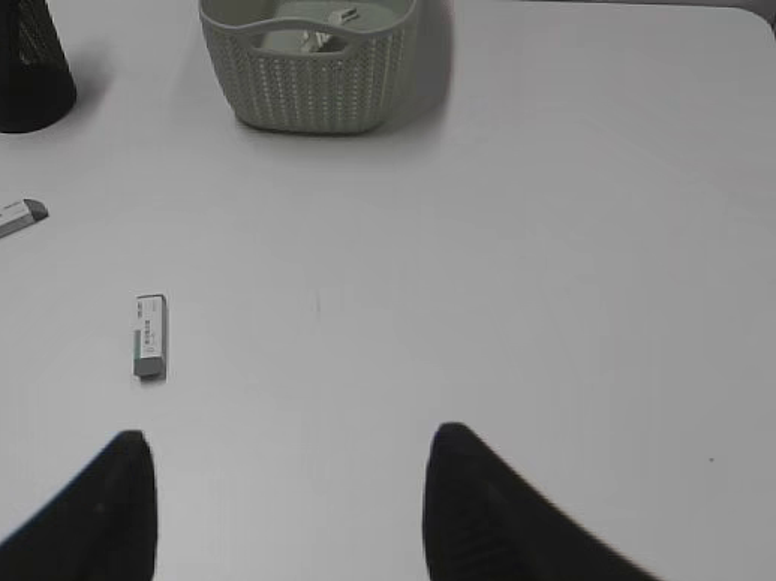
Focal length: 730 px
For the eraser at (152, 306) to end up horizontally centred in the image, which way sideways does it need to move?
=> Right.
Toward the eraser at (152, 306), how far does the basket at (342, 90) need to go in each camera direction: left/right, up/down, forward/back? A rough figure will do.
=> 0.12 metres left, 0.15 metres down and 0.05 metres back.
